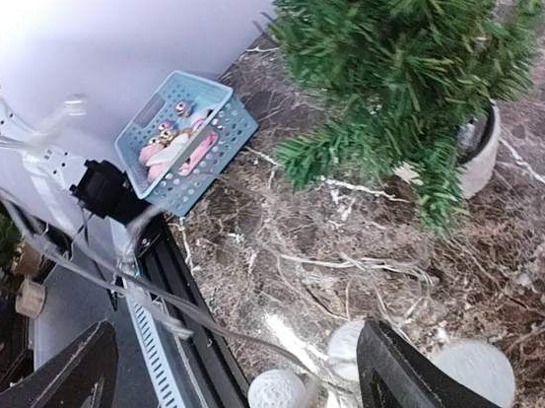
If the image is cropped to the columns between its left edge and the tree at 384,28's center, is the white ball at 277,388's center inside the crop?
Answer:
Yes.
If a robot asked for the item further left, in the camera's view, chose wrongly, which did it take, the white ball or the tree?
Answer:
The tree.
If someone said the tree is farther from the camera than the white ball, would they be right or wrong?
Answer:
Wrong.
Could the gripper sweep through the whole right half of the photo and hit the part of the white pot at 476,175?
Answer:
Yes.
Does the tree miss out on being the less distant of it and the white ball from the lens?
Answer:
No.
